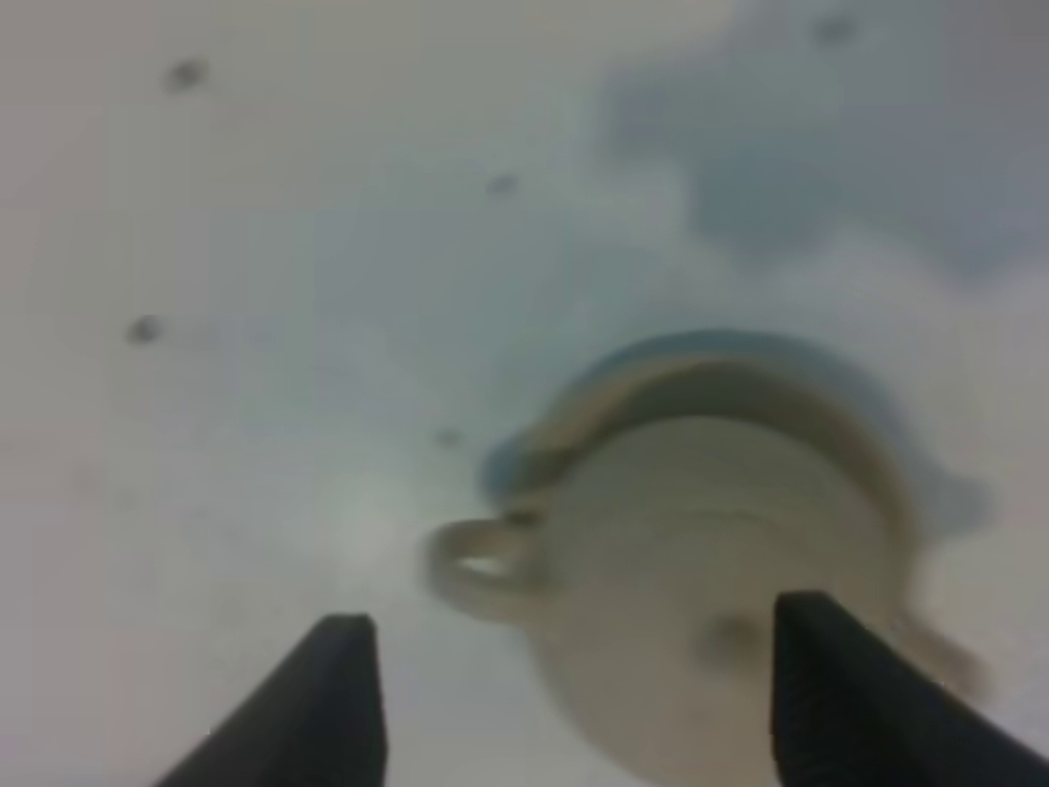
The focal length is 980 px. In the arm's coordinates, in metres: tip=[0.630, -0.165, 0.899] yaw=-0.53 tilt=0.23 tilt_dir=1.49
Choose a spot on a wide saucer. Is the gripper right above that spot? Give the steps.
Wide saucer: pixel (722, 392)
Where the gripper would land: (594, 413)
Error right in the image: about 0.034 m
Error up in the image: about 0.006 m
Image right, in the arm's axes = (cos(yaw), sin(yaw)) = (cos(-0.53), sin(-0.53)) = (0.863, -0.506)
Image up, in the arm's axes = (-sin(yaw), cos(yaw)) = (0.506, 0.863)
Move = error right * image right + error up * image up = 0.034 * (0.863, -0.506) + 0.006 * (0.506, 0.863) = (0.032, -0.012) m
New position = tip + move = (0.630, -0.165) + (0.032, -0.012) = (0.662, -0.177) m
Length of the move = sqrt(0.032^2 + (-0.012)^2) = 0.034 m
Lined up (within 0.02 m)? 0.034 >= 0.02, so no
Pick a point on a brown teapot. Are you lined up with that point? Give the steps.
Brown teapot: pixel (722, 574)
Where the gripper would land: (594, 413)
Error right in the image: about 0.033 m
Error up in the image: about -0.036 m
Image right, in the arm's axes = (cos(yaw), sin(yaw)) = (cos(-0.53), sin(-0.53)) = (0.863, -0.506)
Image up, in the arm's axes = (-sin(yaw), cos(yaw)) = (0.506, 0.863)
Move = error right * image right + error up * image up = 0.033 * (0.863, -0.506) + (-0.036) * (0.506, 0.863) = (0.010, -0.048) m
New position = tip + move = (0.630, -0.165) + (0.010, -0.048) = (0.640, -0.213) m
Length of the move = sqrt(0.010^2 + (-0.048)^2) = 0.049 m
Lined up (within 0.02 m)? 0.049 >= 0.02, so no
